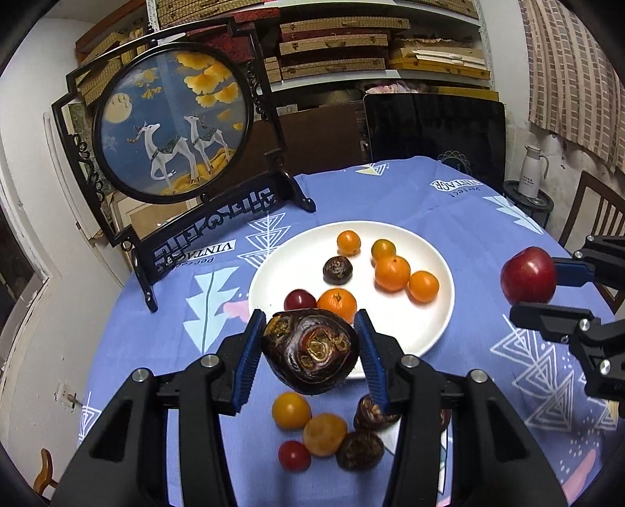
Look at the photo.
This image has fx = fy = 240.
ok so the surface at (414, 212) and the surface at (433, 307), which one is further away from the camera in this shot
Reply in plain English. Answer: The surface at (414, 212) is further.
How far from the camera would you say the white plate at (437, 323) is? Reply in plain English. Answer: Roughly 22 cm.
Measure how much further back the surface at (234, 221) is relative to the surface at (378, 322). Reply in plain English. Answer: Depth difference is 23 cm.
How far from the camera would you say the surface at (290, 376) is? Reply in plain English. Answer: Roughly 9 cm.
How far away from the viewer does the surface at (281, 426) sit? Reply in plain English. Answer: The camera is 18 cm from the surface at (281, 426).
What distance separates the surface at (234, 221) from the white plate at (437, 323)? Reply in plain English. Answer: They're about 43 cm apart.
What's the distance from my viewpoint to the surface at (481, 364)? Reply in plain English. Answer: The surface at (481, 364) sits about 19 cm away.
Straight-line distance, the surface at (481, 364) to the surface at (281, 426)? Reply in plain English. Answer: roughly 22 cm
